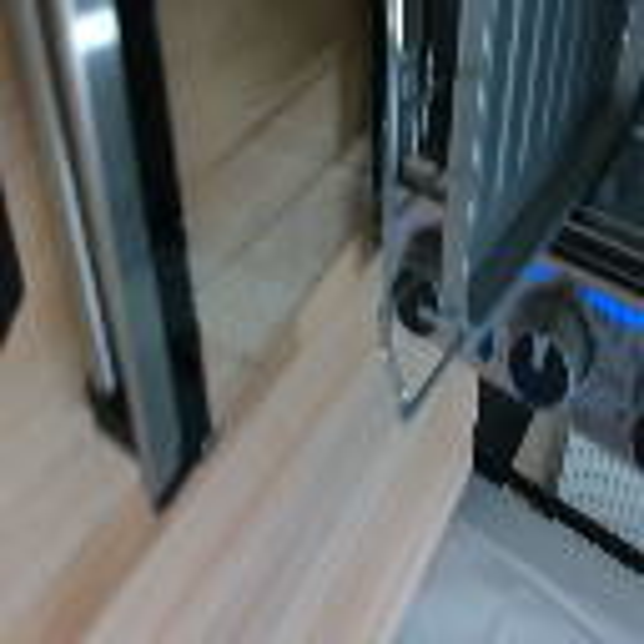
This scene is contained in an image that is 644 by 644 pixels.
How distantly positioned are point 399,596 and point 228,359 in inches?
16.51

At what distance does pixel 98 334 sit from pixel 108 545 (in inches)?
3.19

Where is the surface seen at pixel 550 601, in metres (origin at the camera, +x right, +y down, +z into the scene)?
(0.261, 0.241, 0.718)

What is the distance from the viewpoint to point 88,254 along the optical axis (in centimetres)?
19.3

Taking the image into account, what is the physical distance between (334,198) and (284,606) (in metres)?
0.208

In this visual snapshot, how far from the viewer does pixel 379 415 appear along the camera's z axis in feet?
1.519

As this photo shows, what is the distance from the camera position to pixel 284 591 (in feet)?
1.319

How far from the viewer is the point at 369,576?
1.760 ft

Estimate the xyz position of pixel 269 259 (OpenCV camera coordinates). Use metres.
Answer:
(-0.025, -0.021, 0.288)

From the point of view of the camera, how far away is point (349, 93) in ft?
1.010

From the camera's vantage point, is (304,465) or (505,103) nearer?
(505,103)

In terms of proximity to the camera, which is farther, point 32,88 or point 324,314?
point 324,314

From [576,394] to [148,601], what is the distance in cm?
21.7

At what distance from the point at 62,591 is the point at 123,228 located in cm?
12.6

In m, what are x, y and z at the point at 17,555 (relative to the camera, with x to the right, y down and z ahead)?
(-0.106, 0.061, 0.217)

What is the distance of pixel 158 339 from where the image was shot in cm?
19.0

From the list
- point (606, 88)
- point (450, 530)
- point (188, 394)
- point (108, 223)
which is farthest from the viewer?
point (450, 530)

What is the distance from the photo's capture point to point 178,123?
0.219 metres

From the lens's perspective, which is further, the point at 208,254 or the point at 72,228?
the point at 208,254

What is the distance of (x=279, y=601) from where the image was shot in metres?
0.398

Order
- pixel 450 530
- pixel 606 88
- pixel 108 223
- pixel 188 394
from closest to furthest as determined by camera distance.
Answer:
pixel 108 223 → pixel 188 394 → pixel 606 88 → pixel 450 530

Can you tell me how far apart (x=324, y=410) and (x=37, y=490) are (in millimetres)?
196

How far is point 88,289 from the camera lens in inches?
7.84
